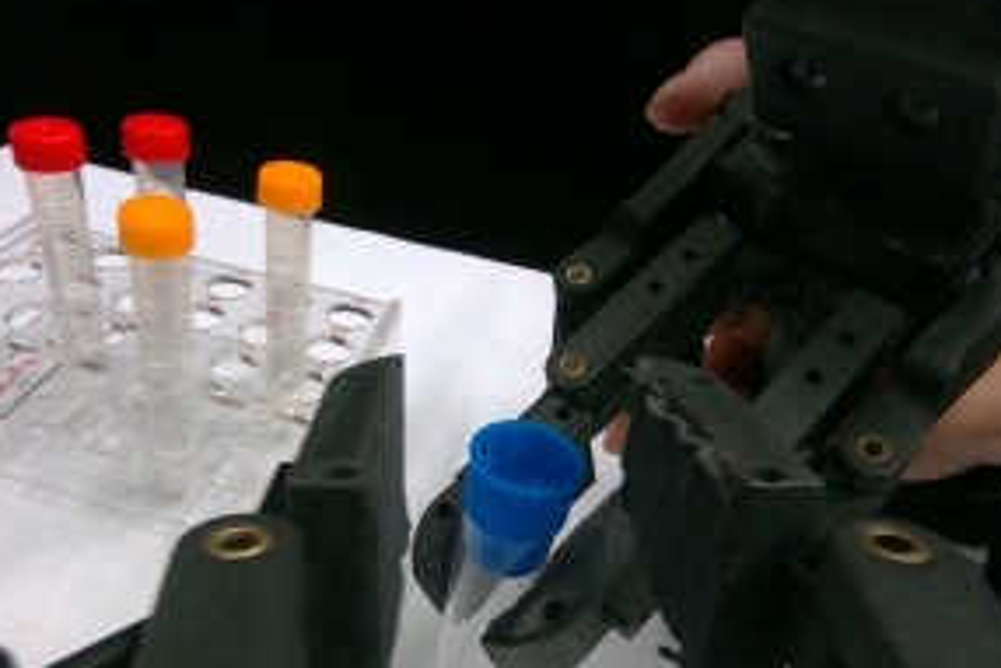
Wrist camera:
1. Suppose a caption reads 'the orange cap at (155, 222) appears on the right side of the blue-capped tube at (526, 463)'. Is the caption correct?
no
2. In standard image pixel coordinates, would the check x(the blue-capped tube) < x(the orange cap at (155, 222)) pass?
no
3. Comparing closeness to the camera, which of these claims is accurate: the orange cap at (155, 222) is nearer or the blue-capped tube is nearer?
the blue-capped tube is nearer
